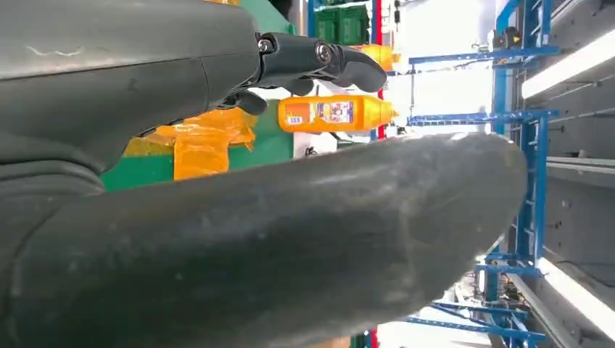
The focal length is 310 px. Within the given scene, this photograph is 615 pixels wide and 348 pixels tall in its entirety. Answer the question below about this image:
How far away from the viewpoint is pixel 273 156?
0.695 metres

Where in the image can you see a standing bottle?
(334, 113)

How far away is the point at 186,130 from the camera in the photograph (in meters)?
0.408
